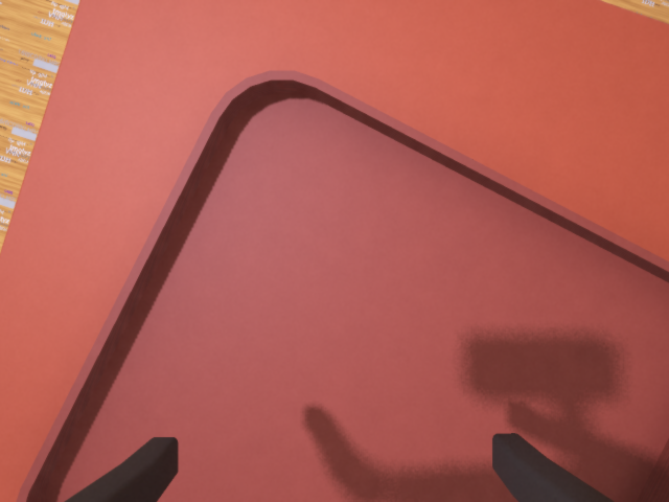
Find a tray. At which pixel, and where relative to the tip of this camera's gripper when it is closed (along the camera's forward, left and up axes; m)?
(387, 326), offset (0.110, -0.028, 0.020)

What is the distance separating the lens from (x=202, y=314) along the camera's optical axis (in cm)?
24.8

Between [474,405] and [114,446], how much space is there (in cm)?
19.4

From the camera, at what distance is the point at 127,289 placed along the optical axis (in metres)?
0.229

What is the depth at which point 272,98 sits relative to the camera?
0.808ft

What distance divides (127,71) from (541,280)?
24.8cm

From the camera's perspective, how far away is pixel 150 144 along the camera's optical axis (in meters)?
0.250

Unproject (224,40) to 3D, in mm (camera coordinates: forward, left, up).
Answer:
(249, 59, 112)

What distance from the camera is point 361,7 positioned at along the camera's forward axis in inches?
9.79

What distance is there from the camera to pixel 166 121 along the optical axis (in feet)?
0.818

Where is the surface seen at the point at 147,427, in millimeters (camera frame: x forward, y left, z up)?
(249, 99, -94)

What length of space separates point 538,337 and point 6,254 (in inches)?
11.35

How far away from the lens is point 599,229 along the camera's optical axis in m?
0.229

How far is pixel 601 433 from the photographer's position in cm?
25.0

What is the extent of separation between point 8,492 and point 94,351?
10.1cm
